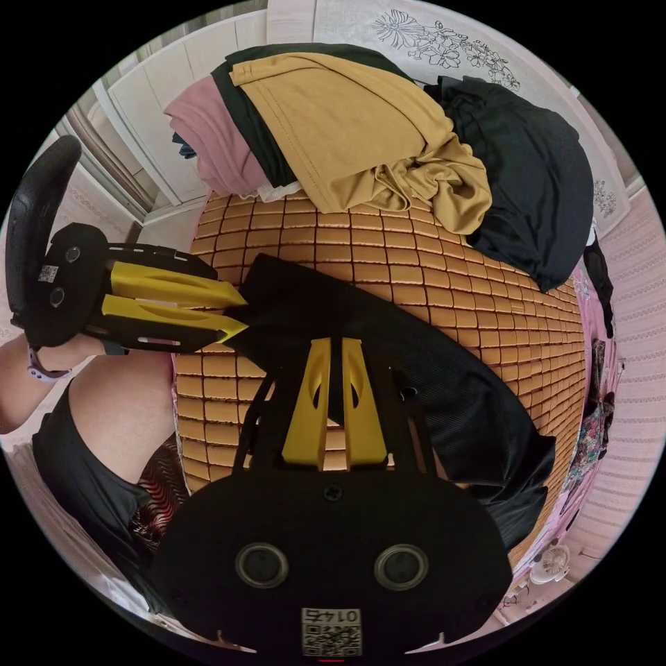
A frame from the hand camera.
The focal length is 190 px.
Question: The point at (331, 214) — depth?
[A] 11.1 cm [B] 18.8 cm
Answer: B

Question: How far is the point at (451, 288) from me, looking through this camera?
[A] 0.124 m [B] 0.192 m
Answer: B

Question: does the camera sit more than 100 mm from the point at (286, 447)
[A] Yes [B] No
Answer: B

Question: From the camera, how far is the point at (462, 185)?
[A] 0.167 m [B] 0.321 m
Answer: A

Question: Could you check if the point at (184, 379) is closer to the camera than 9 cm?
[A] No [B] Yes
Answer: A

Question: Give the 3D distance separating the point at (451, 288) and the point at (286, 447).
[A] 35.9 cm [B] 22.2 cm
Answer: B

